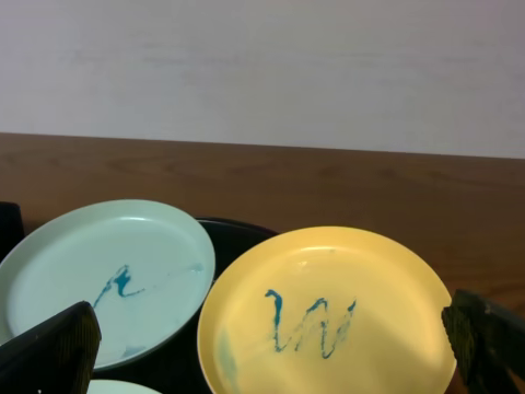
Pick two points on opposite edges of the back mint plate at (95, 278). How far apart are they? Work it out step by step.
True size ~ 17.8 cm
Edges: (8, 255), (201, 305)
Apparent size = sqrt((201 - 8)**2 + (305 - 255)**2) = 199 px
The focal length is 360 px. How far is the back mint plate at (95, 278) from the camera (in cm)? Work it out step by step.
Distance = focal length * true size / apparent size = 360 * 17.8 / 199 = 32.2 cm
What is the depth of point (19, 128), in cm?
66.5
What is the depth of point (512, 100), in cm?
55.5
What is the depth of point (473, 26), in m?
0.511
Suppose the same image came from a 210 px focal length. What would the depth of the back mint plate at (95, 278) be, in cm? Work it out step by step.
Distance = focal length * true size / apparent size = 210 * 17.8 / 199 = 18.8 cm
